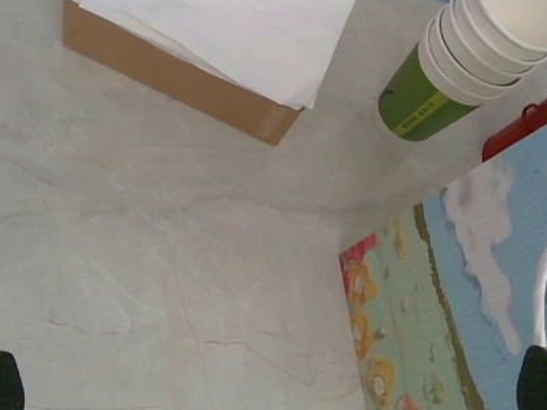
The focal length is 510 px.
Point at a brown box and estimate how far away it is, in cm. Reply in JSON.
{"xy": [89, 34], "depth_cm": 40.7}
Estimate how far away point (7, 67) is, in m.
0.404
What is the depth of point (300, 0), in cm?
46.0
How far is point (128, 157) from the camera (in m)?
0.408
